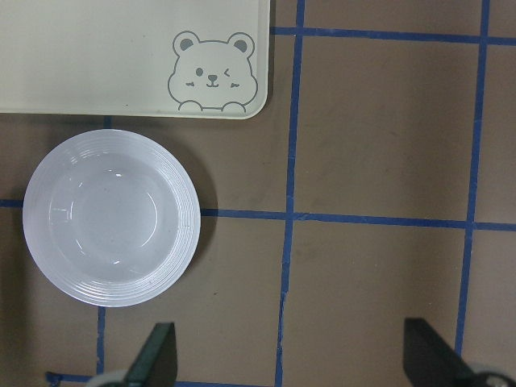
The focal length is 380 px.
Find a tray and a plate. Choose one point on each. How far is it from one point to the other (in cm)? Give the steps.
Tray: at (172, 58), depth ≈ 48.4 cm
Plate: at (111, 213), depth ≈ 49.4 cm
Difference in the image plane ≈ 21.7 cm
Depth difference = 49.4 - 48.4 = 1.0 cm
Distance = √(difference in the image plane² + depth difference²) = √(21.7² + 1.0²) = 21.7 cm
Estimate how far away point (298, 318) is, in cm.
50.4
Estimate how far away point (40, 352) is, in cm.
51.3
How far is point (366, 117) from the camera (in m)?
0.49
